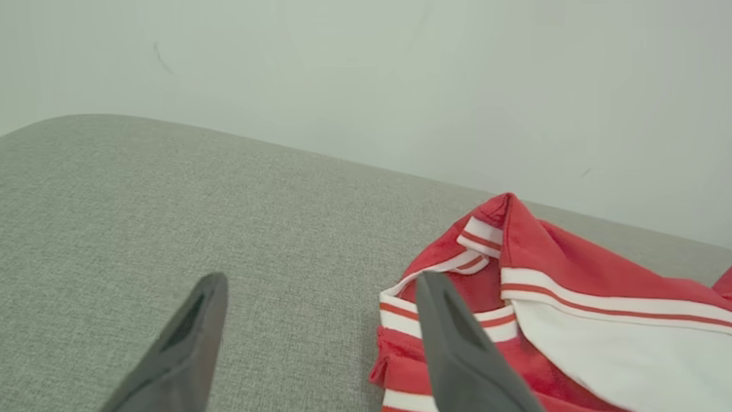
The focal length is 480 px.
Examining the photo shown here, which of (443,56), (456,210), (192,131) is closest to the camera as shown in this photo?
(456,210)

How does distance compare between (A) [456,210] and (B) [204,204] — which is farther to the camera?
(A) [456,210]

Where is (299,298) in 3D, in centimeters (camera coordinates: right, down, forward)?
(-3.5, 4.9, 24.4)

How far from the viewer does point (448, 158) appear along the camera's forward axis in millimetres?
627

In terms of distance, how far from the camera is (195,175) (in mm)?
338

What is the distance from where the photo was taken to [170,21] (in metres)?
0.553

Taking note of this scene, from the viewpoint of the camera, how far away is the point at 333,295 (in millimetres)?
252

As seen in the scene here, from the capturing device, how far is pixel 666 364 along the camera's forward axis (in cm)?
23.5

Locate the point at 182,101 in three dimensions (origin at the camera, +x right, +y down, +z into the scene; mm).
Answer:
(-232, -132, 589)

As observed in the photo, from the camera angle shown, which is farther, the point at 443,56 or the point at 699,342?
the point at 443,56

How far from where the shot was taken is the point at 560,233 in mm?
286

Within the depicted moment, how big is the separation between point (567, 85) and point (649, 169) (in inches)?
6.35

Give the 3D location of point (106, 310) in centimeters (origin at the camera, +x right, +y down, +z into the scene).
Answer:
(-12.1, 4.8, 20.6)

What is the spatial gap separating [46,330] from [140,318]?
0.040 metres

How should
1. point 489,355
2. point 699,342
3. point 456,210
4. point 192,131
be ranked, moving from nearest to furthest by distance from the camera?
1. point 489,355
2. point 699,342
3. point 456,210
4. point 192,131

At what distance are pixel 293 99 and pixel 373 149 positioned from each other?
0.118 m

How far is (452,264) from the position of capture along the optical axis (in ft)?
0.884

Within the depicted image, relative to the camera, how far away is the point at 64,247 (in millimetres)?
238

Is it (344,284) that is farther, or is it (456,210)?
(456,210)

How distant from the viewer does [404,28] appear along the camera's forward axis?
1.855 ft

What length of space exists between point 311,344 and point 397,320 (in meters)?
0.045

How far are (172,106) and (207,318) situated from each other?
1.869ft

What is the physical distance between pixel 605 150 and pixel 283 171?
44.1cm
